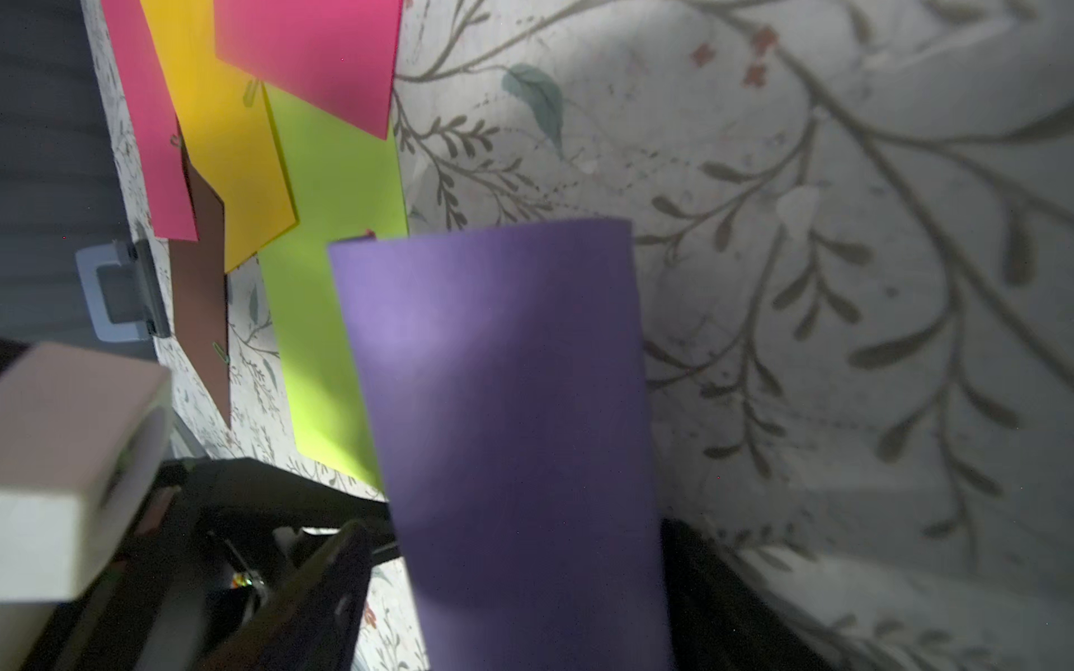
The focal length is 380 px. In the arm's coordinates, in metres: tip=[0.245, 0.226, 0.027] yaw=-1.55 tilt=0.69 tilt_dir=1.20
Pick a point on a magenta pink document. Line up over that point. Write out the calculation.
Magenta pink document: at (319, 47)
Spot straight below the gripper: (523, 544)
Error right in the image ≈ -0.115 m
Error up in the image ≈ 0.138 m
Image right, in the arm's axes = (cos(yaw), sin(yaw)) = (cos(-1.55), sin(-1.55)) = (0.021, -1.000)
Image up, in the arm's axes = (-sin(yaw), cos(yaw)) = (1.000, 0.021)
Move = error right · image right + error up · image up = -0.115 · (0.021, -1.000) + 0.138 · (1.000, 0.021) = (0.136, 0.118) m
New position = tip + move = (0.245, 0.226) + (0.136, 0.118) = (0.381, 0.344) m
Distance to move = √(0.136² + 0.118²) = 0.180 m
Lined up to begin with (within 0.02 m)? 0.180 ≥ 0.02, so no
